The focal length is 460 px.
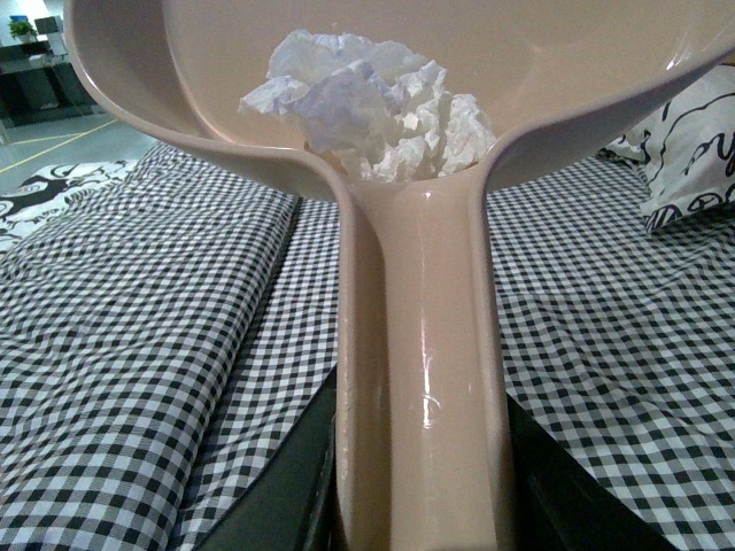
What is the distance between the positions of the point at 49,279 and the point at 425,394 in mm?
757

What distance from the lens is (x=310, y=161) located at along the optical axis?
94 millimetres

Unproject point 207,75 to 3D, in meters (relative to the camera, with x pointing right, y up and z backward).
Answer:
(-0.064, 0.084, -0.184)

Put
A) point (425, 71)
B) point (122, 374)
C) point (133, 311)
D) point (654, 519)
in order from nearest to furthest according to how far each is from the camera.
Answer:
point (425, 71), point (654, 519), point (122, 374), point (133, 311)

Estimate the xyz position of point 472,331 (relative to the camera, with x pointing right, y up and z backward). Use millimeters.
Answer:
(20, -9, -85)

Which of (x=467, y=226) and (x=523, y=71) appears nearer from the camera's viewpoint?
(x=467, y=226)

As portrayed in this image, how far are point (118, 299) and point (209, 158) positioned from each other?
603 mm

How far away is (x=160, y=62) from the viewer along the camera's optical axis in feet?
0.586

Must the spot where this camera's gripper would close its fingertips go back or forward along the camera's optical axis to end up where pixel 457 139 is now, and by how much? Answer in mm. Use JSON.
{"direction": "forward", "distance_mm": 33}

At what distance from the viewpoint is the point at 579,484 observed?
2.73 inches

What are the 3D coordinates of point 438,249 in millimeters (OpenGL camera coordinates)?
(15, 7, -95)

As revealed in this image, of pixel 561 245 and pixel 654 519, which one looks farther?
pixel 561 245

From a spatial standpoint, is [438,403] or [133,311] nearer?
[438,403]

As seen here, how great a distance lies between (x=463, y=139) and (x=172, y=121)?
0.101 metres

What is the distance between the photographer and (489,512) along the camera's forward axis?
2.83 inches

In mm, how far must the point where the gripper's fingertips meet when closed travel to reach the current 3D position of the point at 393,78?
100

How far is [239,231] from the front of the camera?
2.603 feet

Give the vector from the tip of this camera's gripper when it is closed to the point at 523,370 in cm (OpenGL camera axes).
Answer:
(17.2, -8.1, -42.7)

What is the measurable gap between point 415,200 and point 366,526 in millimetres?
65

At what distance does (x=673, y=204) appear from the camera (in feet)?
2.428

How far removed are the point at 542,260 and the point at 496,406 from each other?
0.714 metres

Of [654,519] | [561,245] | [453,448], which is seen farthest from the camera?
[561,245]

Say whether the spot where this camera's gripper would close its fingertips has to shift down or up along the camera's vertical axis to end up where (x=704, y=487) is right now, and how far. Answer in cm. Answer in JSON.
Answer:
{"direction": "down", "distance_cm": 15.0}

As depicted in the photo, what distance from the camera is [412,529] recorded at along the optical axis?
7.6cm

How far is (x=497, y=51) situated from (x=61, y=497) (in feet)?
1.439

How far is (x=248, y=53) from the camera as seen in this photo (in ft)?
0.605

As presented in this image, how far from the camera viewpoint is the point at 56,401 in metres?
0.467
